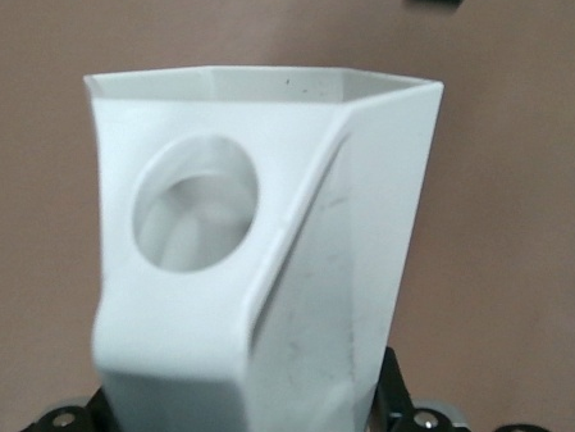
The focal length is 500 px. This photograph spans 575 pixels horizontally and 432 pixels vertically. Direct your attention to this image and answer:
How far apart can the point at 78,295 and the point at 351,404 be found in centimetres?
40.5

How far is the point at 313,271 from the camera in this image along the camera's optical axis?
0.374 feet

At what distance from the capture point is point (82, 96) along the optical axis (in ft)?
1.631

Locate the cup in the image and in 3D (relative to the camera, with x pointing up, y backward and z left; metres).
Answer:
[263,272], at (-0.011, -0.096, 0.005)

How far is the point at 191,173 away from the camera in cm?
10.9

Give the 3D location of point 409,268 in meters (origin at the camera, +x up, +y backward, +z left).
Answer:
(-0.056, -0.538, -0.132)

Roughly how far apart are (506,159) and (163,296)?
559mm

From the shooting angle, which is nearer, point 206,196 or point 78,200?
point 206,196

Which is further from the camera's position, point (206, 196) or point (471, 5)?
point (471, 5)

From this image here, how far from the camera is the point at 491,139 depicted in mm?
569

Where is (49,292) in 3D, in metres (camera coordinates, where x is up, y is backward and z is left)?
(-0.073, -0.476, 0.228)

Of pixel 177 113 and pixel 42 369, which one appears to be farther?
pixel 42 369

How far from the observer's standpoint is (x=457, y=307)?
544mm

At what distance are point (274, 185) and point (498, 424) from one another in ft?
1.794

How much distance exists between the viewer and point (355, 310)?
5.09 inches

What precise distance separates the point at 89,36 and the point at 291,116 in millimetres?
479

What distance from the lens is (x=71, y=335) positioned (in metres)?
0.476

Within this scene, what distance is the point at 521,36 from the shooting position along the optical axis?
58.9cm
